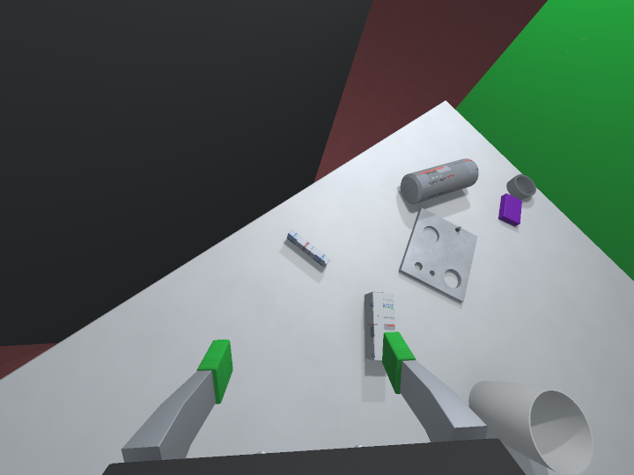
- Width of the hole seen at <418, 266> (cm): 1.4 cm
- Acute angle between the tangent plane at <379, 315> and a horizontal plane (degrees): 0 deg
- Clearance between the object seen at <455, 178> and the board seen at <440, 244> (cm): 1.0 cm
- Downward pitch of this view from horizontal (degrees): 67 deg
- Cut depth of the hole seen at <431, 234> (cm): 0.6 cm
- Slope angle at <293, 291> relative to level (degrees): 0 deg
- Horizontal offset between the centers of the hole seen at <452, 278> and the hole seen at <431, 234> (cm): 8.0 cm
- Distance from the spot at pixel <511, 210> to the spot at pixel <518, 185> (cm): 8.1 cm
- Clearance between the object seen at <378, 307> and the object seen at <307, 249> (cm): 7.3 cm
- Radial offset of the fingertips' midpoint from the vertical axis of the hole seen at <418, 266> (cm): 23.6 cm
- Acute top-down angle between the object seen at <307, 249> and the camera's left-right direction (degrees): 37 deg
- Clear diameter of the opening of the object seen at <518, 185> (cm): 3.9 cm
